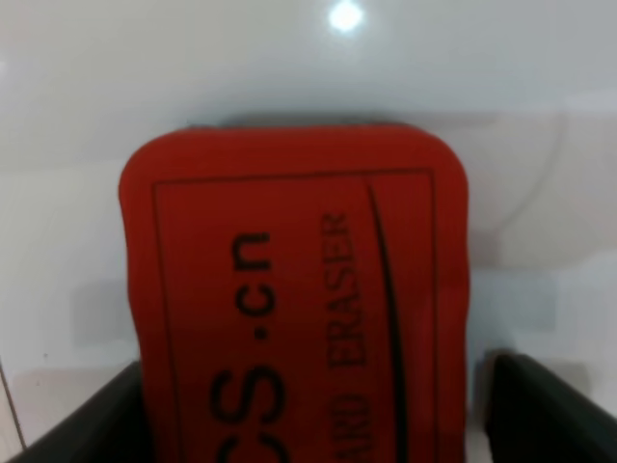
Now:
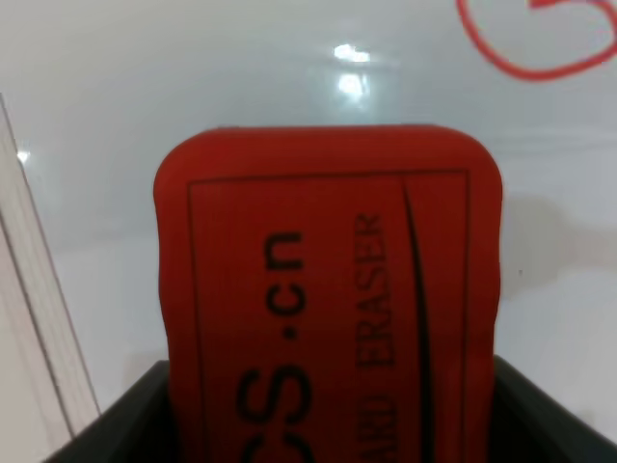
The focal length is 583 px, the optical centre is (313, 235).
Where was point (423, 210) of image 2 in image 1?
moved
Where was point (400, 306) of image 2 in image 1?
moved
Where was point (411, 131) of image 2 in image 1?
moved
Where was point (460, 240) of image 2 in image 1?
moved
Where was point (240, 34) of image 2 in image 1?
out of view
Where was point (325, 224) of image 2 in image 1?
moved
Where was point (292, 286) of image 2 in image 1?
moved
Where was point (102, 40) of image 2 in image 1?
out of view
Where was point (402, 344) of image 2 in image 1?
moved
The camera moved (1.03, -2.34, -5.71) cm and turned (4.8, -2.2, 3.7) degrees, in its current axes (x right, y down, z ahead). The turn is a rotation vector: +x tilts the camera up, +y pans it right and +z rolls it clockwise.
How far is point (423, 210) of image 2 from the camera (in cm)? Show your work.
Match in image 1: it moved, so can't triangulate
Estimated depth ≈ 9.5 cm
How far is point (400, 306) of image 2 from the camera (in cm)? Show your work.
Match in image 1: it moved, so can't triangulate
Estimated depth ≈ 9.7 cm
